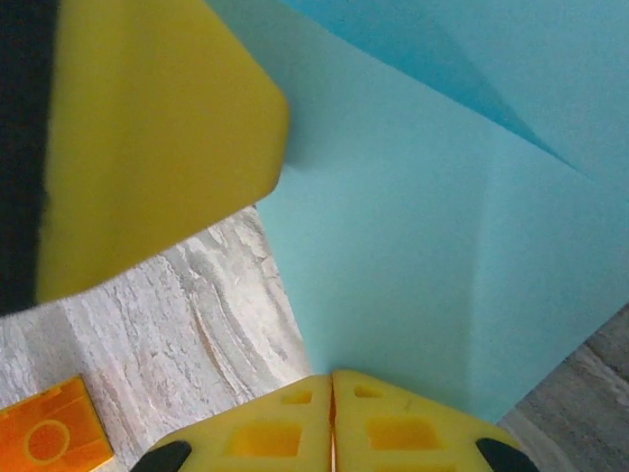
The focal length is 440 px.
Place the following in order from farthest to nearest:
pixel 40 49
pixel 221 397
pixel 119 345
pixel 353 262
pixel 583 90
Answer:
1. pixel 119 345
2. pixel 221 397
3. pixel 353 262
4. pixel 583 90
5. pixel 40 49

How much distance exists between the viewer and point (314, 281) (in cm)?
9.2

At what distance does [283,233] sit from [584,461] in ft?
0.221

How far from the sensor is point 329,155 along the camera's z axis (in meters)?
0.084

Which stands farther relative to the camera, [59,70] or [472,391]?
[472,391]

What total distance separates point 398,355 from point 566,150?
4.7cm

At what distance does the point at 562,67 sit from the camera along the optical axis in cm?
6.2

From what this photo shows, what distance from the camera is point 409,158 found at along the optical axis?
3.01 inches

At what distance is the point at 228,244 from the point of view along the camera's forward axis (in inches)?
4.20

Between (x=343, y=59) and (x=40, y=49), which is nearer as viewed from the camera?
(x=40, y=49)

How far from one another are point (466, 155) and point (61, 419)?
0.509ft

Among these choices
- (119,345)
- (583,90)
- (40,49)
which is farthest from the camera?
(119,345)

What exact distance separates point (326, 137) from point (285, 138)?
16 mm

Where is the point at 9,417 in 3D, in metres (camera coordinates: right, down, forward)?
(-0.096, 0.057, 0.141)

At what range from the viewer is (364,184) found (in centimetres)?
8.2

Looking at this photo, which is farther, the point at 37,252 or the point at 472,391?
the point at 472,391

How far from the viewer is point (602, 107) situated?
60 mm

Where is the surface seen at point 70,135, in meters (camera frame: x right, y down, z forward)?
(-0.021, -0.009, 0.038)

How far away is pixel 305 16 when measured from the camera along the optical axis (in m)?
0.081

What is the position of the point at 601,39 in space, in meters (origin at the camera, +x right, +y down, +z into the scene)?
(0.040, -0.027, 0.058)

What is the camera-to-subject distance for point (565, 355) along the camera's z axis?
0.069 meters

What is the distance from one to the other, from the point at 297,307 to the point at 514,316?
4.4 cm

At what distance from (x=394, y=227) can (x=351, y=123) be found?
2.1 centimetres
